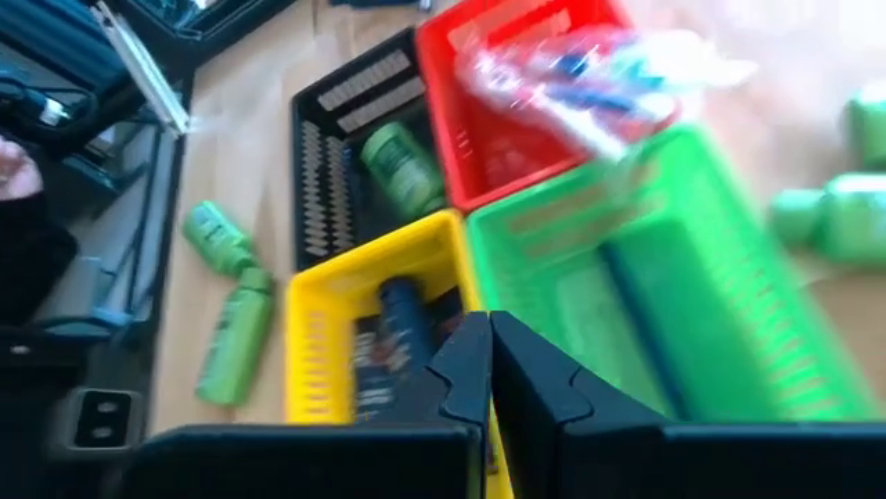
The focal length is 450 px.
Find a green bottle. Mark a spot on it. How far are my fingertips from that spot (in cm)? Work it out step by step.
Where the fingertips would meet: at (495, 325), depth ≈ 10.9 cm
Green bottle: at (403, 167), depth ≈ 30.2 cm
Ahead = object depth - fingertip depth = 30.2 - 10.9 = 19.3 cm
Right of the fingertips ≈ -4.3 cm
Down from the fingertips ≈ -7.4 cm
Straight-line distance = √(ahead² + right² + down²) = √(19.3² + (-4.3)² + (-7.4)²) = 21.1 cm
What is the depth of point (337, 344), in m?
0.273
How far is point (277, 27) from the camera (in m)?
0.508
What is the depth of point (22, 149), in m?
0.604
